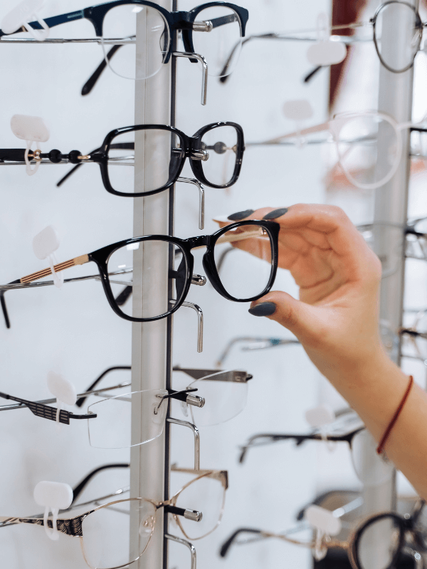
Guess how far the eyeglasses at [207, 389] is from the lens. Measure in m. 0.553 metres
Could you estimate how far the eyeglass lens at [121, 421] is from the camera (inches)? 21.2 inches
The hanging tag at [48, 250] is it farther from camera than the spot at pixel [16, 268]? no
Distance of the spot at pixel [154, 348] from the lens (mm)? 518 millimetres
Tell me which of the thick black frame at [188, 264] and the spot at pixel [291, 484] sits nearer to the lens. the thick black frame at [188, 264]
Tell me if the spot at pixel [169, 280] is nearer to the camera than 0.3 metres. no
